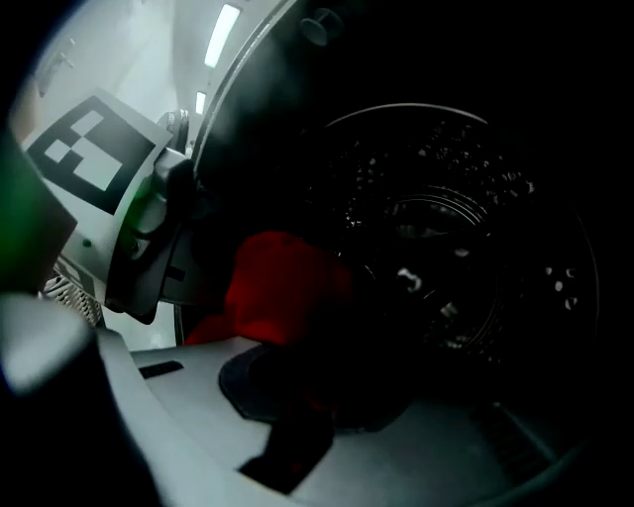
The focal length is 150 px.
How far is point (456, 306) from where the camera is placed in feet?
0.89
